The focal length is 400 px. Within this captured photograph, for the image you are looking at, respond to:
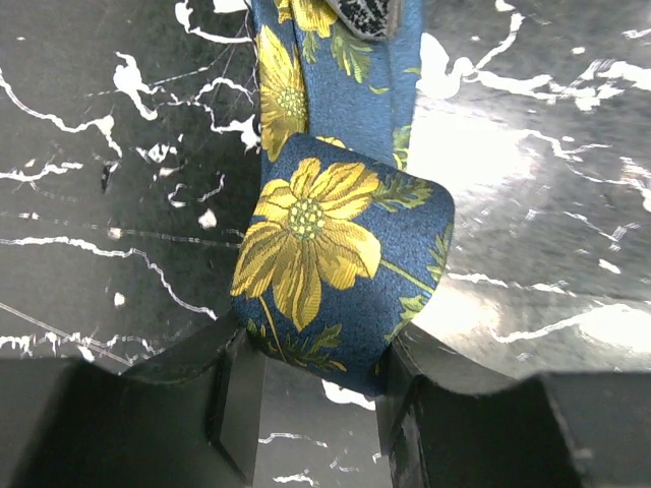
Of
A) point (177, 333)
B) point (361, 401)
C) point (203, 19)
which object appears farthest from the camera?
point (177, 333)

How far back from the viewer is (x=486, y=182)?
6.11 inches

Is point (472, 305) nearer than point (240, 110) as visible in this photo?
No

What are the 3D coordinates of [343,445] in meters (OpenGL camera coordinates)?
(0.007, -0.089, -0.177)

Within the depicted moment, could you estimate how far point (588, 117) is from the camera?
0.15 m

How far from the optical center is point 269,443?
64 mm

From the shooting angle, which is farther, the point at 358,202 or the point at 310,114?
the point at 310,114

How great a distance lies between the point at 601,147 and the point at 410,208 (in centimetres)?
11.2

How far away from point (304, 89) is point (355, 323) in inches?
3.57

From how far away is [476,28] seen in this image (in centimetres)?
14.3

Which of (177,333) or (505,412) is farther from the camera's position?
(177,333)

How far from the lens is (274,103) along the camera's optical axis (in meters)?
0.14

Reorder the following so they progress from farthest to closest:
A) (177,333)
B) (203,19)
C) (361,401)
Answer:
(177,333), (203,19), (361,401)

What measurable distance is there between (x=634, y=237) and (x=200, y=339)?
0.575ft

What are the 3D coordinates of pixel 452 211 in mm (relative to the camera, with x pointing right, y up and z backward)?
(30, 9, -96)

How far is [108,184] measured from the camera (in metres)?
0.15

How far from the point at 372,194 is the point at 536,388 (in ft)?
0.22

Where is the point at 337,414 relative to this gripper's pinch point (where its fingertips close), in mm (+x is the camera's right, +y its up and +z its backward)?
(6, -54, -24)

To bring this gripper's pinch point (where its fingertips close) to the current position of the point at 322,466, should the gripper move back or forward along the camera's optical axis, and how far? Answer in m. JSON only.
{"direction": "forward", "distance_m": 0.030}

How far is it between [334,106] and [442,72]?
0.140 feet

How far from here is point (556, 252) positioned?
0.16 metres

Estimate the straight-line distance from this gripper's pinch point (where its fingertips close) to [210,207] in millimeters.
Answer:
55

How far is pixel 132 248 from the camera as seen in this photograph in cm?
15.3

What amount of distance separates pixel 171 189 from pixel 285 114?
0.05m

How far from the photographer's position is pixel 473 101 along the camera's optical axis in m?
0.15

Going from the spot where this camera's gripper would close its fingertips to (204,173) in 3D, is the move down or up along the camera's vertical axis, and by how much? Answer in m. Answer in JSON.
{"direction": "up", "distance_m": 0.047}

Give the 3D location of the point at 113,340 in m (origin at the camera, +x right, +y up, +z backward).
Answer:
(-0.087, -0.038, -0.160)
